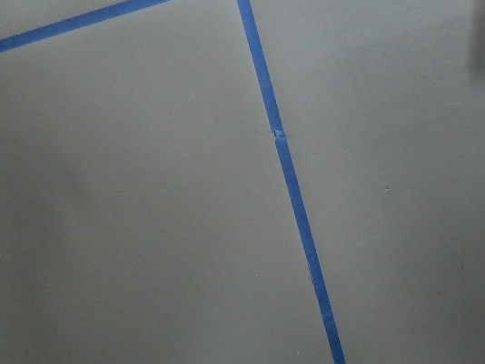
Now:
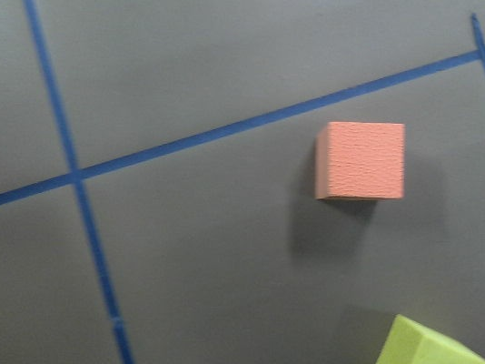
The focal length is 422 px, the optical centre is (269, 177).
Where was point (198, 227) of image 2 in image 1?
[370, 36]
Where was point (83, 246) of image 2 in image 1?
[245, 52]
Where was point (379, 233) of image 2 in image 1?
out of view
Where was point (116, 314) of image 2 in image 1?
[280, 127]
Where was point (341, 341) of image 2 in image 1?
out of view
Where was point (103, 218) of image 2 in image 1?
[266, 23]
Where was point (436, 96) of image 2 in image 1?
out of view
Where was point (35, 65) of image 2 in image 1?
out of view
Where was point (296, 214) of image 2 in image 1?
[482, 26]
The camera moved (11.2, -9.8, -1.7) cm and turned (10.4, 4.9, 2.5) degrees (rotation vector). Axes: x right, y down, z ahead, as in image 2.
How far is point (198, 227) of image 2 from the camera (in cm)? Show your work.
Same point in image 1: (370, 36)
Lens distortion: small
Without the rotation = (370, 36) rotated by (-10.4, -4.9, -2.5) degrees = (325, 115)
Shift in x = 325 - 198 = 127 px
Pixels from centre = 325 - 269 = 56 px
Depth = (focal length * move right - pixels from centre * move ahead) / shift = (422 * 11.2 - 56 * (-1.7)) / 127 = (4726.4 - (-95.2)) / 127 = 4821.6 / 127 = 38.0 cm
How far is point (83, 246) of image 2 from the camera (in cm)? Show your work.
Same point in image 1: (245, 52)
Lens distortion: small
Without the rotation = (245, 52) rotated by (-10.4, -4.9, -2.5) degrees = (206, 133)
Shift in x = 206 - 83 = 123 px
Pixels from centre = 206 - 269 = -63 px
Depth = (focal length * move right - pixels from centre * move ahead) / shift = (422 * 11.2 - (-63) * (-1.7)) / 123 = (4726.4 - 107.1) / 123 = 4619.3 / 123 = 37.6 cm
